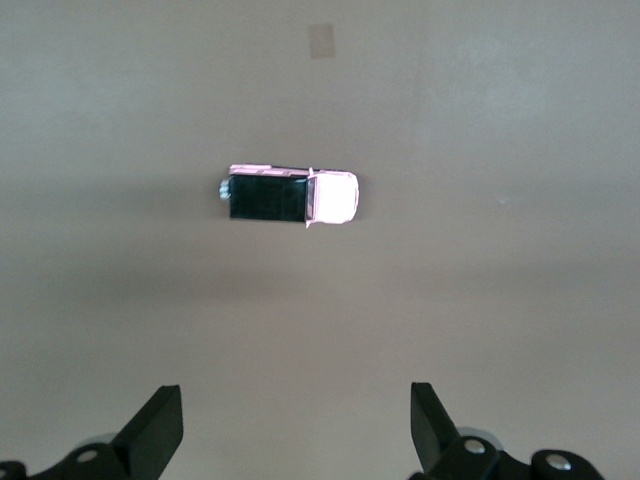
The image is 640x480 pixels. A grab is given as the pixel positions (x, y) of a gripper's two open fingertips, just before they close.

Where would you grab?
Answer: [[291, 159], [291, 227]]

